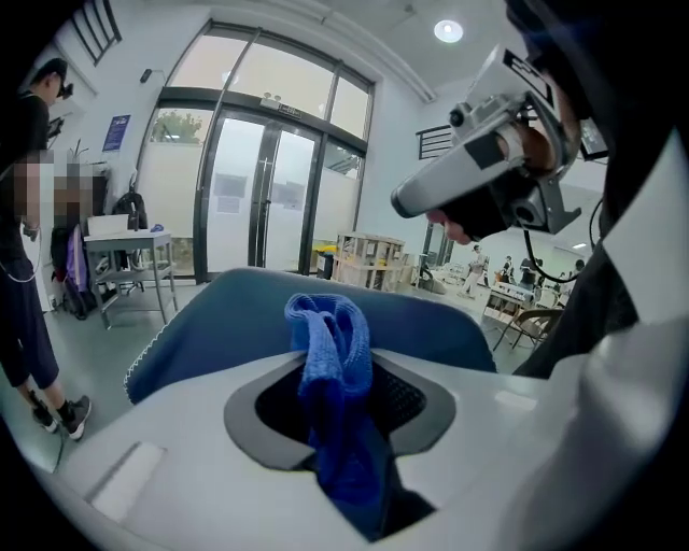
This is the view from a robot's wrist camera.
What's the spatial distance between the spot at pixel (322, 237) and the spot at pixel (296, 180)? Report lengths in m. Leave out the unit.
1.1
